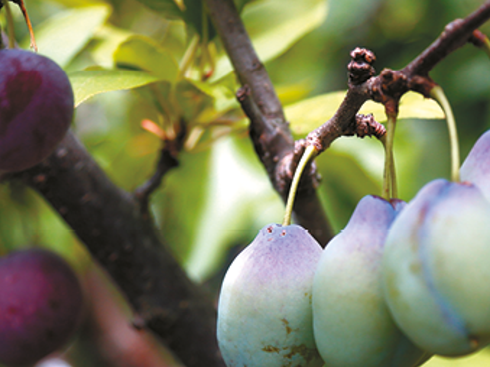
Need depth of the rounded dark purple fruit located at 9,107 from the camera. (Unit: mm) about 283mm
How far away from the viewer does the fruit with purple tip located at 450,269 sit (mm)? about 231mm
